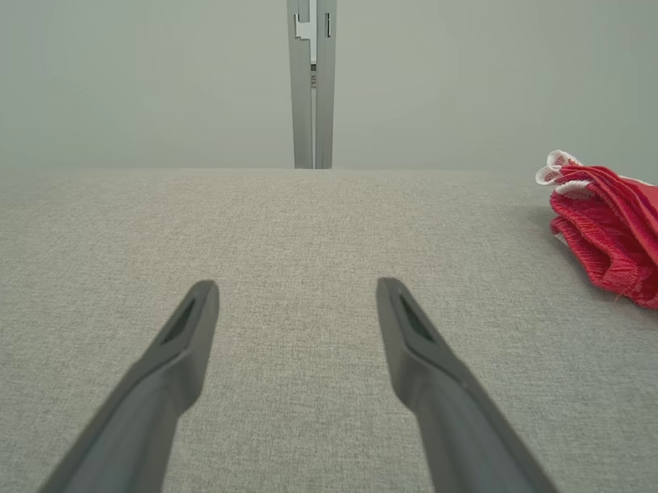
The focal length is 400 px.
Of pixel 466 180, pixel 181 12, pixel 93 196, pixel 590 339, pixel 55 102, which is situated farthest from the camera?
pixel 55 102

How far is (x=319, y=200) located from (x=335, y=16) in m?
0.42

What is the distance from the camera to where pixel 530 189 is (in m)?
0.44

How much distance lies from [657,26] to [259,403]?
0.83m

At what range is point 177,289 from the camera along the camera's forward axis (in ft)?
0.91

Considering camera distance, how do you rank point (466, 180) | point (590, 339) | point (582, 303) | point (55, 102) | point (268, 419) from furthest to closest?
1. point (55, 102)
2. point (466, 180)
3. point (582, 303)
4. point (590, 339)
5. point (268, 419)

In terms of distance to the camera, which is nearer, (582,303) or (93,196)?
(582,303)

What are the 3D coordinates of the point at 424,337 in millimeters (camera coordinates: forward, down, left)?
(88, 20, -20)

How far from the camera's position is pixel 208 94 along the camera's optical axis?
72.2 cm

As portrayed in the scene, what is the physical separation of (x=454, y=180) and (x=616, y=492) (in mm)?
331

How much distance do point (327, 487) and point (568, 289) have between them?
219 mm

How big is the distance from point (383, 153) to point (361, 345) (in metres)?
0.60

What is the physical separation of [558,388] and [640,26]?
705 millimetres

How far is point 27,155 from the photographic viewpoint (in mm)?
780

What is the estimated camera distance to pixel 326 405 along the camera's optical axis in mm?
212

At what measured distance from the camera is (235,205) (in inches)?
15.19

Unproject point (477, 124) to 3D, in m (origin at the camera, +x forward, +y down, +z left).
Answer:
(0.751, -0.218, -0.264)

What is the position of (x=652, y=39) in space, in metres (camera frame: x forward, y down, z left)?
(0.672, -0.328, -0.510)

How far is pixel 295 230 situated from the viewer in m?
0.34

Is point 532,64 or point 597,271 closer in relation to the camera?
point 597,271

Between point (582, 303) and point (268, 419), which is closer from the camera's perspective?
point (268, 419)

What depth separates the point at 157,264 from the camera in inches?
11.77

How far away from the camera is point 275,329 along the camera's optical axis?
0.25 metres
